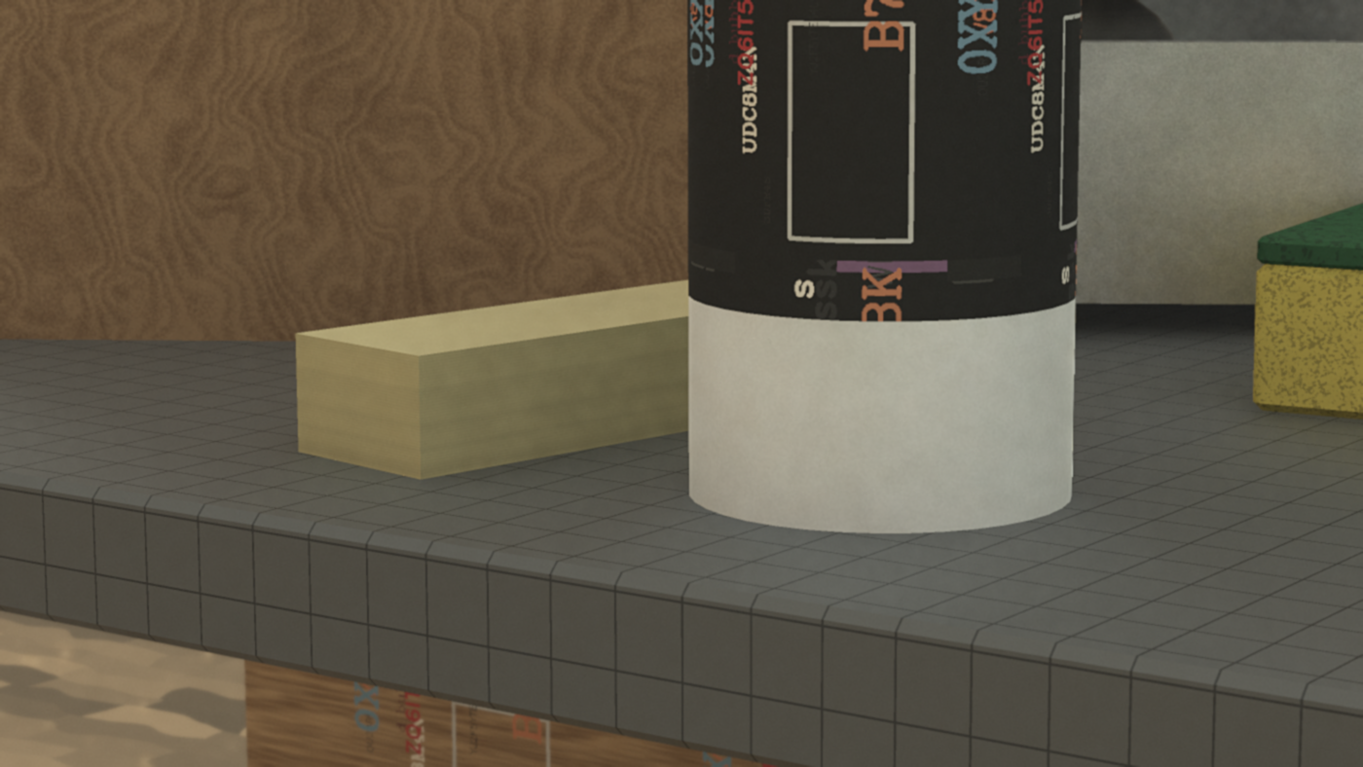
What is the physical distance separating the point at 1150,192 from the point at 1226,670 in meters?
0.334

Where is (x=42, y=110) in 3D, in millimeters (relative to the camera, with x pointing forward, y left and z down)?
(800, 165, -70)

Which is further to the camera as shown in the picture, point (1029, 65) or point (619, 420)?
point (619, 420)

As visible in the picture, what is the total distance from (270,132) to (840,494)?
27.1 centimetres

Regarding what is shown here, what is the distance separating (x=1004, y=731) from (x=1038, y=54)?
0.138 metres

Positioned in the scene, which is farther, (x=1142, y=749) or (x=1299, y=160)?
(x=1299, y=160)

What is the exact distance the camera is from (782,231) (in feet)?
1.888

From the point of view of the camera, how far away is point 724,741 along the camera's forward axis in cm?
53.9

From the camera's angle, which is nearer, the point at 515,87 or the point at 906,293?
the point at 906,293

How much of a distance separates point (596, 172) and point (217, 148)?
0.322 ft

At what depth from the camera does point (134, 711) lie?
12.293 feet

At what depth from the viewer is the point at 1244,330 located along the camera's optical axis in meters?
0.819

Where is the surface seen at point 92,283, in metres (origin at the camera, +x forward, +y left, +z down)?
(0.807, 0.154, -0.026)

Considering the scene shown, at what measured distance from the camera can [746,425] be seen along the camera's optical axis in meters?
0.587

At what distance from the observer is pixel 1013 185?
57.5 centimetres

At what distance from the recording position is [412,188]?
797 millimetres

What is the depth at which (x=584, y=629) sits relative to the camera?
55.3cm
